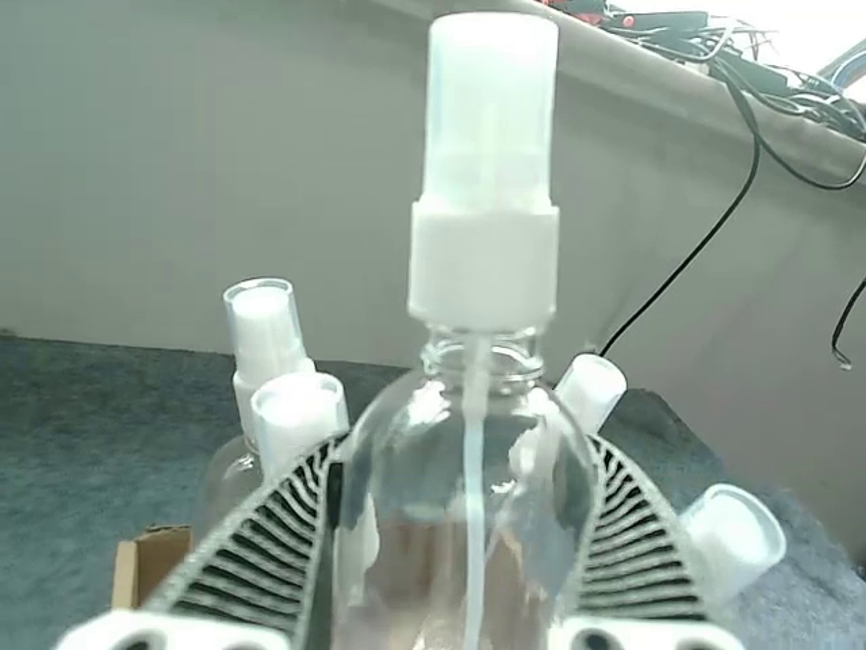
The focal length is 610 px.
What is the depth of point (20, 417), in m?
0.304
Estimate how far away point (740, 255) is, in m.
0.548
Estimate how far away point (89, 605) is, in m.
0.226
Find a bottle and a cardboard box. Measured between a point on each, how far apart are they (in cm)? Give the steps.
Bottle: pixel (260, 305), depth: about 15.8 cm
Cardboard box: pixel (145, 558), depth: about 21.1 cm
Gap across the image: about 10.2 cm
Depth gap = 21.1 - 15.8 = 5.3 cm
Straight-line distance = sqrt(gap across the image^2 + depth gap^2) = sqrt(10.2^2 + 5.3^2) = 11.5 cm
